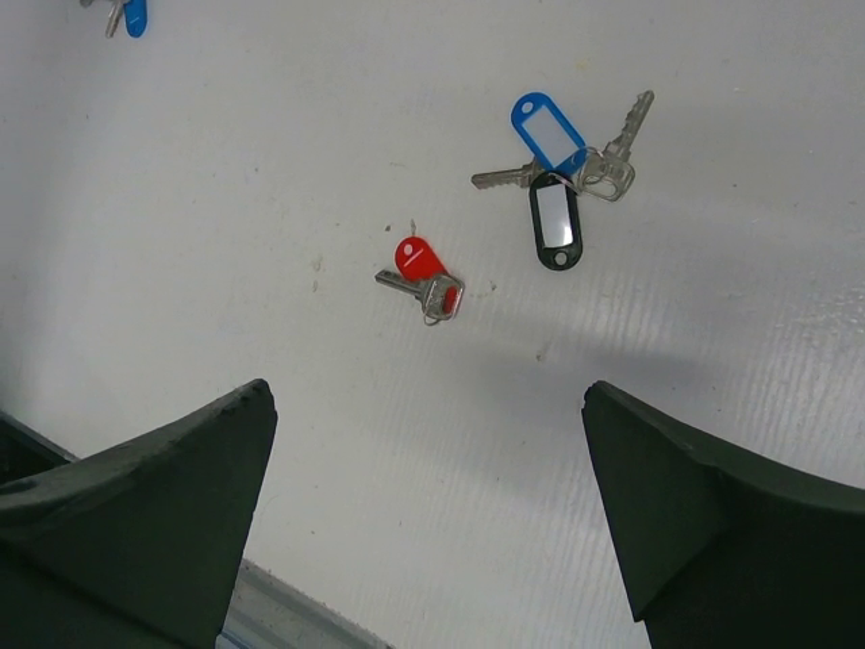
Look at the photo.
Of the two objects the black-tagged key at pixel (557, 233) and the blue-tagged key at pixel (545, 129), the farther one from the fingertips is the blue-tagged key.
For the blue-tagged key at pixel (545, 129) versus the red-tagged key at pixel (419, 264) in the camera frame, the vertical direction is up.
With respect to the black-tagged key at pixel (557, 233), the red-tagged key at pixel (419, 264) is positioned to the left in the frame.
